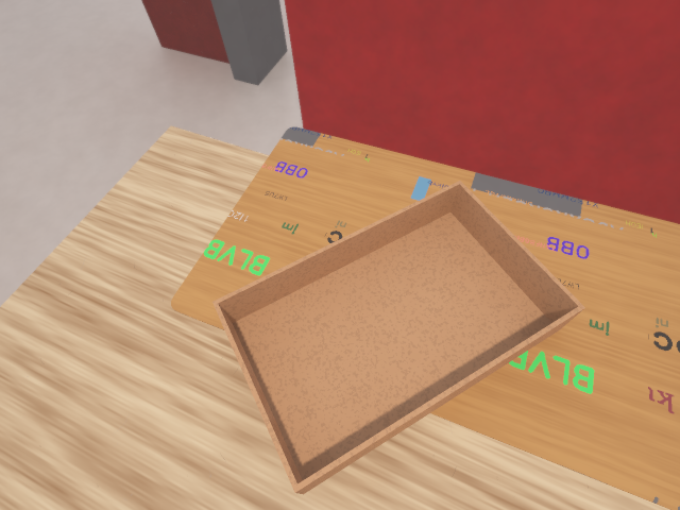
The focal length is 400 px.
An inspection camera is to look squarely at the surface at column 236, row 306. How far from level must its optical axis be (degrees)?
0

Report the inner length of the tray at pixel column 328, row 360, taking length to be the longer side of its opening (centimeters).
26.1

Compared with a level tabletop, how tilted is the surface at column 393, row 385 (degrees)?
0

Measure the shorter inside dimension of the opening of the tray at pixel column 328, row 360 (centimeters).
15.7

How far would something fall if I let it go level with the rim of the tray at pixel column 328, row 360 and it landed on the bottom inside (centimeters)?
4.6

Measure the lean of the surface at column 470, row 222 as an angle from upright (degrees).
0

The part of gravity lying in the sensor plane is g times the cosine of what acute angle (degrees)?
58

